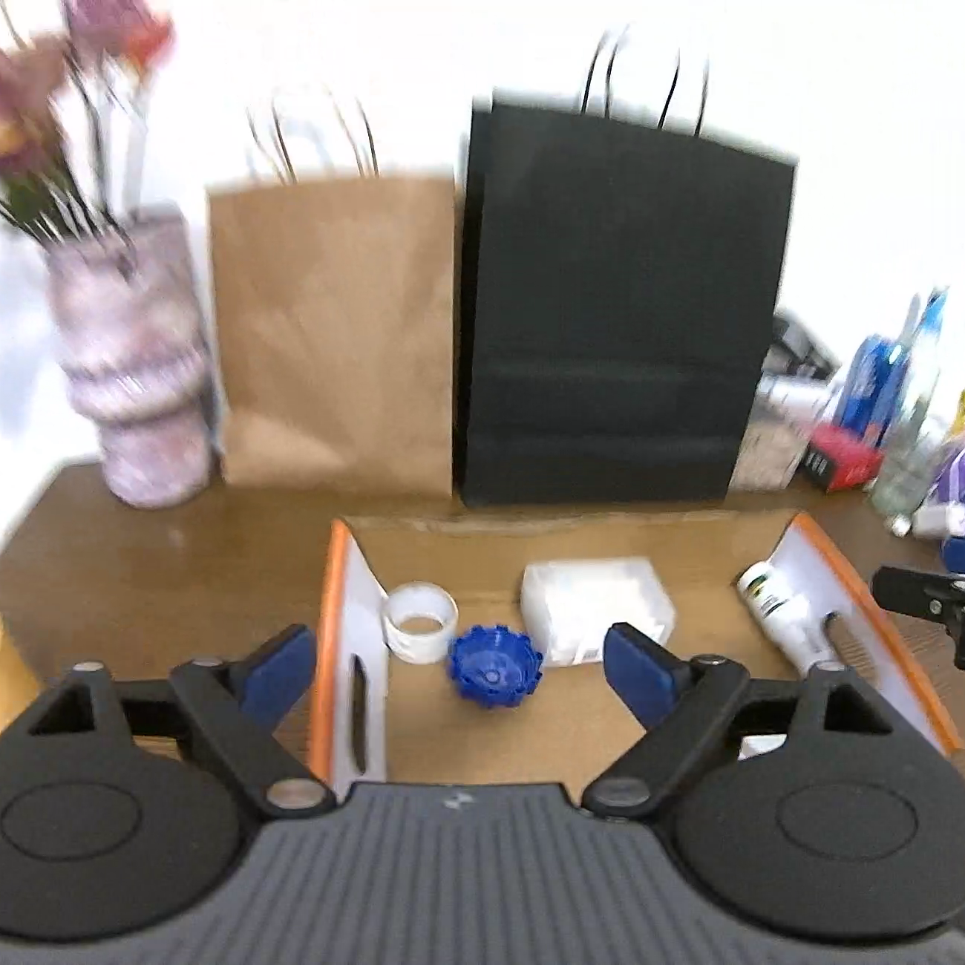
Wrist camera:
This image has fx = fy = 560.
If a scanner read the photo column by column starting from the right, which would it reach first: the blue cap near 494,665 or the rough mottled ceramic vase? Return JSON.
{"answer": "the blue cap"}
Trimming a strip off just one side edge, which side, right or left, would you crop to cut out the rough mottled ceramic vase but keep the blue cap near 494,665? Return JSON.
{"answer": "left"}
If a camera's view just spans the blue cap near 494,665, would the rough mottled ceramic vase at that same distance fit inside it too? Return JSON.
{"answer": "no"}
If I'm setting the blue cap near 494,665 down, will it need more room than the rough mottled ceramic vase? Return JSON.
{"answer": "no"}
